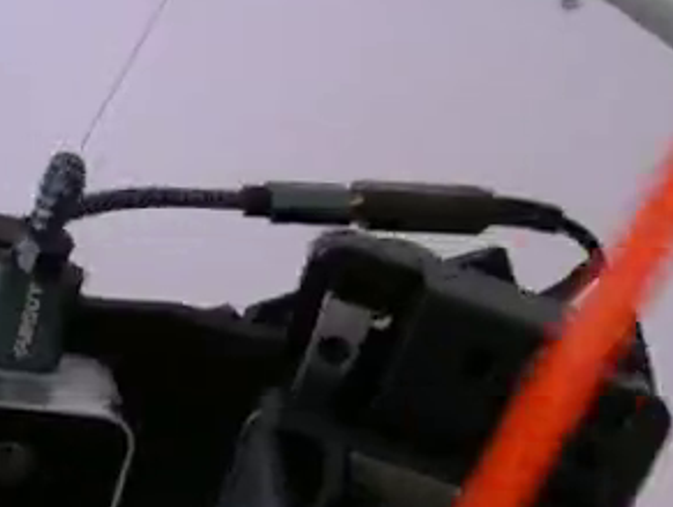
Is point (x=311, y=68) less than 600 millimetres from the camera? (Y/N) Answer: N.
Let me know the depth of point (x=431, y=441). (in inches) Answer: 6.4 inches.
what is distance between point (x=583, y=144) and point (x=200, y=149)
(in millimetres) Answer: 352 millimetres.
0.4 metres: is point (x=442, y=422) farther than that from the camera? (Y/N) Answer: N.
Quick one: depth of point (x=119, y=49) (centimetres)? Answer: 79.7 centimetres.
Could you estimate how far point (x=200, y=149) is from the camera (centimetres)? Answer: 81.5 centimetres.
